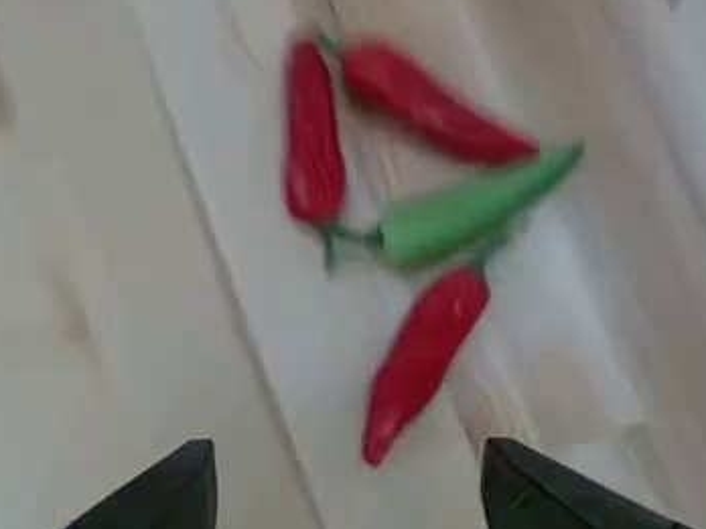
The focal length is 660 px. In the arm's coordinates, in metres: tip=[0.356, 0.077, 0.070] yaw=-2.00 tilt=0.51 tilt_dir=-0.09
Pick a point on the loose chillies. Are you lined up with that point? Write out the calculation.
Loose chillies: pixel (459, 213)
Spot straight below the gripper: (378, 458)
Offset right in the picture ≈ 0.022 m
Offset up in the picture ≈ 0.063 m
Picture right, in the arm's axes = (cos(yaw), sin(yaw)) = (cos(-2.00), sin(-2.00)) = (-0.416, -0.909)
Picture up, in the arm's axes = (-sin(yaw), cos(yaw)) = (0.909, -0.416)
Move = offset right · picture right + offset up · picture up = 0.022 · (-0.416, -0.909) + 0.063 · (0.909, -0.416) = (0.048, -0.046) m
Goal = tip + move = (0.356, 0.077) + (0.048, -0.046) = (0.404, 0.031) m
Distance to move = √(0.048² + (-0.046)²) = 0.066 m
Lined up (within 0.02 m)? 0.066 ≥ 0.02, so no
